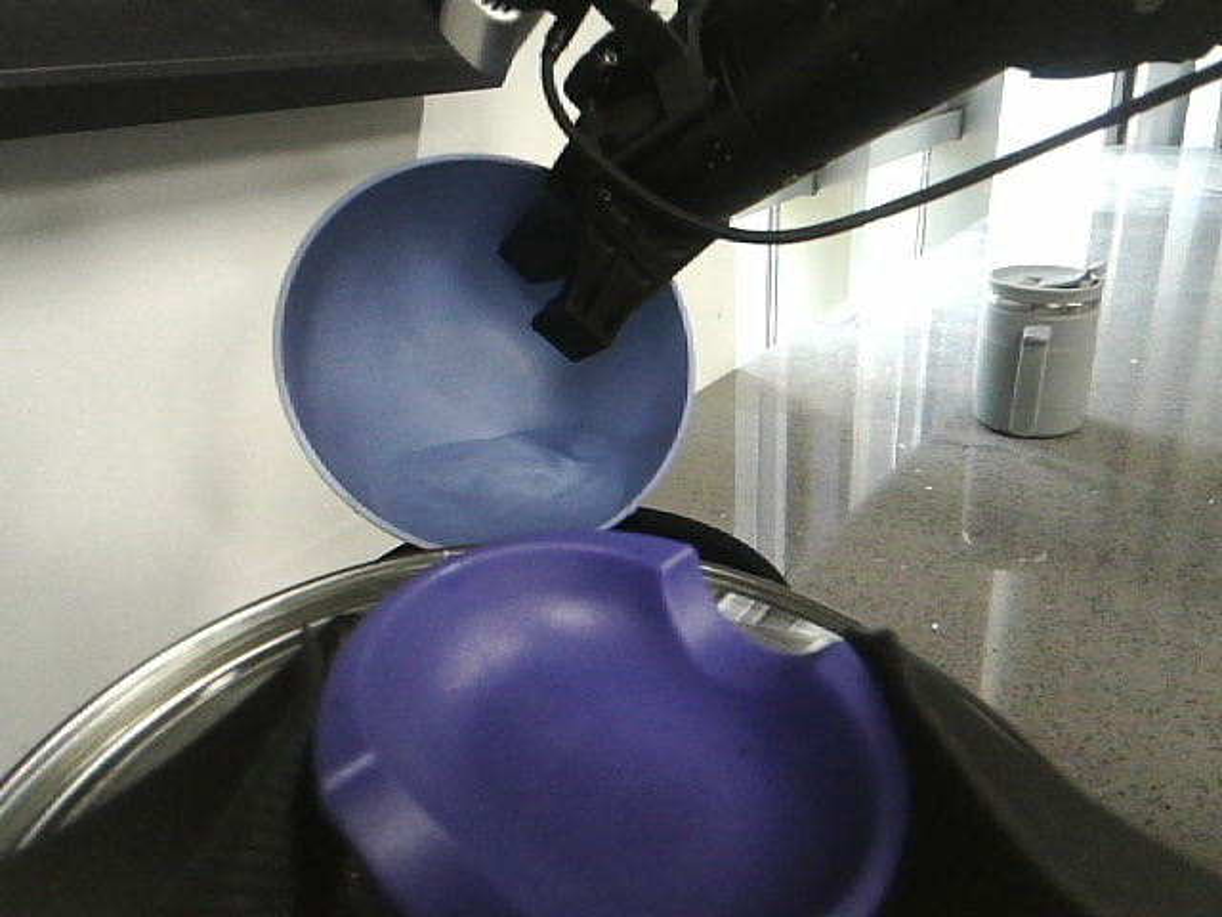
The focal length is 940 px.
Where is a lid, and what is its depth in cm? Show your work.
Position in the image: (554, 736)
Edge pixels: (317, 725), (890, 725)
Apparent size = 890 − 317 = 573 px
True size ≈ 4.8 cm
Distance = focal length × true size / apparent size = 940 × 4.8 / 573 = 7.9 cm
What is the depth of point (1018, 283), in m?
0.759
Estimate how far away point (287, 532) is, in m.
0.541
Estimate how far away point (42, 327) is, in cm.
41.4
